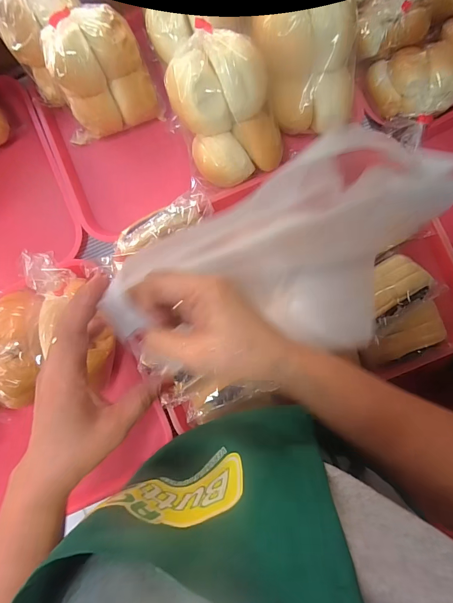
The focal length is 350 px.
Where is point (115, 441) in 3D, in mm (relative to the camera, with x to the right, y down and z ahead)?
(-82, 104, 257)

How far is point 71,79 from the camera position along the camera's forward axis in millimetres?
391

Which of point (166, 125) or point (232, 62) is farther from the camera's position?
point (166, 125)

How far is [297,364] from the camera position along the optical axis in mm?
233

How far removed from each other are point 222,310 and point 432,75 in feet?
1.38

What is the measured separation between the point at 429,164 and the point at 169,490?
373 millimetres

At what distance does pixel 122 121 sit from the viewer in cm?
46.6

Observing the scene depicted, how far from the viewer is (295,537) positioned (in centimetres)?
18.3

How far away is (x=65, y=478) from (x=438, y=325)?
0.43 meters

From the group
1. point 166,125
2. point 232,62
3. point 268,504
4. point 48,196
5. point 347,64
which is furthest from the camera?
point 48,196

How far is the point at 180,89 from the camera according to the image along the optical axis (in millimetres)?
361

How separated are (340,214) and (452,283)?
0.22 metres

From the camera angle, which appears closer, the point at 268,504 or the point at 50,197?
the point at 268,504

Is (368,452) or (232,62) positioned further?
(232,62)

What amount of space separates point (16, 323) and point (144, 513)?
0.948 ft

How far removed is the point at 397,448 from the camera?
9.34 inches

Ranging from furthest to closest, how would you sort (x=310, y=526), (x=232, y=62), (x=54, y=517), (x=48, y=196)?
(x=48, y=196)
(x=232, y=62)
(x=54, y=517)
(x=310, y=526)

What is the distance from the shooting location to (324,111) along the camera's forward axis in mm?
406

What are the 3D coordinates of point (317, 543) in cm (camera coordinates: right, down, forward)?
(4.6, 12.3, 17.6)

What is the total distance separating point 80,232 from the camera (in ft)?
1.55

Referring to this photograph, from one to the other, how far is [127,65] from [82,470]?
0.43 meters

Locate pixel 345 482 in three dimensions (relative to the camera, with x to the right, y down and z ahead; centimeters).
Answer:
(7.3, 11.1, 21.1)

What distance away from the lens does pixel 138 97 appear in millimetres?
441
